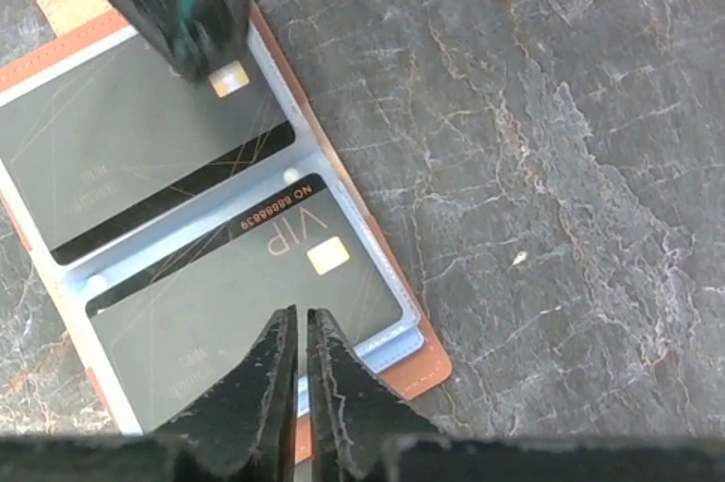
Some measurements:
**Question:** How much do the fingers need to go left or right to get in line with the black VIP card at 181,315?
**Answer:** 37 mm left

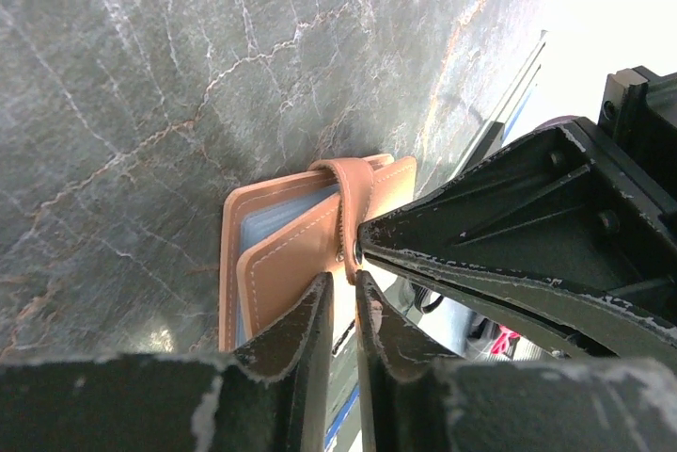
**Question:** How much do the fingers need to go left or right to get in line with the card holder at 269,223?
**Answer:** 22 mm left

